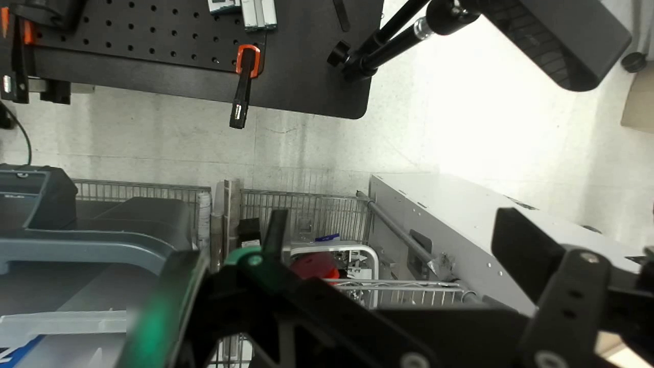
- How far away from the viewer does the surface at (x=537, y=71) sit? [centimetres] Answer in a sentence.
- From the viewpoint of this photo, the surface at (x=537, y=71) is 139.6 cm away.
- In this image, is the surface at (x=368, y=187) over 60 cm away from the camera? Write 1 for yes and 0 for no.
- 1
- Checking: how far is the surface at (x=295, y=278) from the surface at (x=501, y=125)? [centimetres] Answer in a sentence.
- The distance of the surface at (x=295, y=278) from the surface at (x=501, y=125) is about 150.5 cm.
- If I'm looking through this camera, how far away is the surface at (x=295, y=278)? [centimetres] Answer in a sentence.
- The camera sees the surface at (x=295, y=278) at a depth of 10.0 cm.
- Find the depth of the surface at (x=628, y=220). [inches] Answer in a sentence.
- Seen from the camera, the surface at (x=628, y=220) lies at a depth of 63.7 in.
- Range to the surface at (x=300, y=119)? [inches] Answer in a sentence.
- The distance between the lens and the surface at (x=300, y=119) is 51.3 in.
